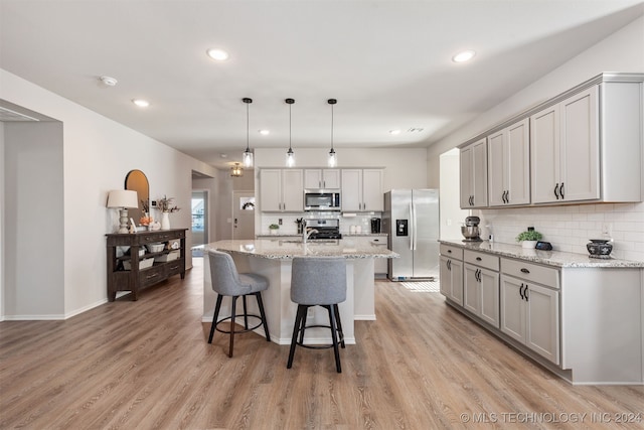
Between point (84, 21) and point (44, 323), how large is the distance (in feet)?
10.7

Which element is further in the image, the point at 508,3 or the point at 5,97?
the point at 5,97

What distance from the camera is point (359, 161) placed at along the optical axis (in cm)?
651

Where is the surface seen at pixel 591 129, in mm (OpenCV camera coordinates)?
(1984, -630, 2330)

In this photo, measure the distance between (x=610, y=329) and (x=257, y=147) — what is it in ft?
18.7

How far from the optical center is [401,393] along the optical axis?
2.20 meters

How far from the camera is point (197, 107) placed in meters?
3.99

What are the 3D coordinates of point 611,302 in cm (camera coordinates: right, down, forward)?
(206, 62, 225)

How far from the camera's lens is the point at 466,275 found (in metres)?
3.68

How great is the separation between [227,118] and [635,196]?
4.35 m

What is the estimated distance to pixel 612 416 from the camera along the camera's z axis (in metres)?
1.92

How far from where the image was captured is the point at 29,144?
3684 millimetres

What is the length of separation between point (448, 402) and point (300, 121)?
3.79m

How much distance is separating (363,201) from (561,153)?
3.87 m

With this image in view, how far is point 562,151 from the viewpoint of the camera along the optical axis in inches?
102

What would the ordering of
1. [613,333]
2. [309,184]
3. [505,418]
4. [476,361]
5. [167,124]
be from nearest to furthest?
[505,418], [613,333], [476,361], [167,124], [309,184]

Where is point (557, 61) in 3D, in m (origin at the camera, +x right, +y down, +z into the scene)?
(2.15, -1.39, 2.88)

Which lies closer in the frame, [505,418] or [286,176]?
[505,418]

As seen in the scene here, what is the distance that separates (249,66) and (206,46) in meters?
0.44

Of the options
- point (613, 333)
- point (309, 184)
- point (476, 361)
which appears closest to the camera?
point (613, 333)

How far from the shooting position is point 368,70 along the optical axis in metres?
3.01

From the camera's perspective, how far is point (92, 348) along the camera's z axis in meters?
2.92

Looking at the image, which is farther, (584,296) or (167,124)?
(167,124)
